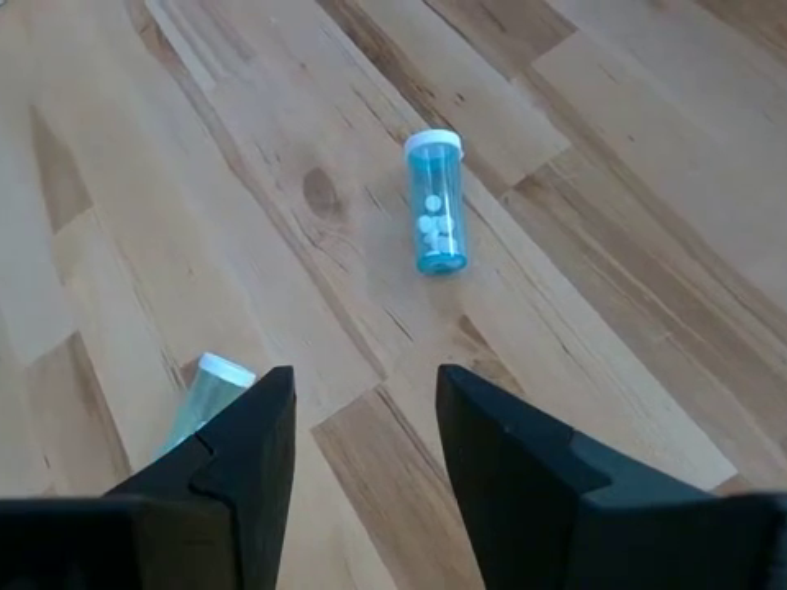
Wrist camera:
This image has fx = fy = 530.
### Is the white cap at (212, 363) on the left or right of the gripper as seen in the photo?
Left.

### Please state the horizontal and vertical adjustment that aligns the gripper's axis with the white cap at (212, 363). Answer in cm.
Left: 6.2 cm, down: 5.7 cm.

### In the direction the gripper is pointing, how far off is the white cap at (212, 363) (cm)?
11.9 cm.

